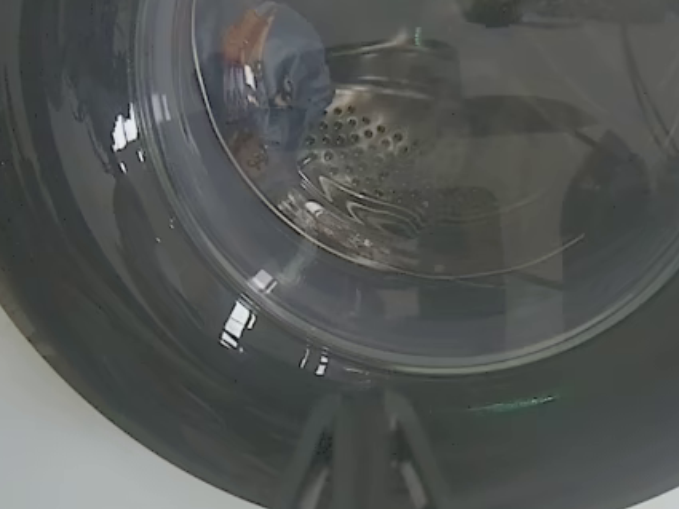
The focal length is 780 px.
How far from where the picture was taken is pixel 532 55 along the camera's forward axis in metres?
0.425

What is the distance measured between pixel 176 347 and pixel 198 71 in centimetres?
15.0

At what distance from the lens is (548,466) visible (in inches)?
16.53

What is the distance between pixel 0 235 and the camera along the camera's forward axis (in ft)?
1.310

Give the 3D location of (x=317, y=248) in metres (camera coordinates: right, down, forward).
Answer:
(-0.012, -0.001, 0.474)

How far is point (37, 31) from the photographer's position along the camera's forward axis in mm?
374

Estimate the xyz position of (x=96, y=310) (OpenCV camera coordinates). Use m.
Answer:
(-0.125, 0.031, 0.413)

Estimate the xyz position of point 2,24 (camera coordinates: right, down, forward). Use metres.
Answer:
(-0.151, -0.102, 0.372)

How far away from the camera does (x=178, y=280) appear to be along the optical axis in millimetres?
444

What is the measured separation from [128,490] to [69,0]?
31.2cm

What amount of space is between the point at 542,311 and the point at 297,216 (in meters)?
0.155

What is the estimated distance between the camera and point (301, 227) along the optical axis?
18.55 inches

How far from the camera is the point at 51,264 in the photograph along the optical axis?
15.86 inches

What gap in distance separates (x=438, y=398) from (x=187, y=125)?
0.702 ft

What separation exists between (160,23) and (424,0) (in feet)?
0.450

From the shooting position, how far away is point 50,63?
37.9 centimetres

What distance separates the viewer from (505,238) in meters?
0.455
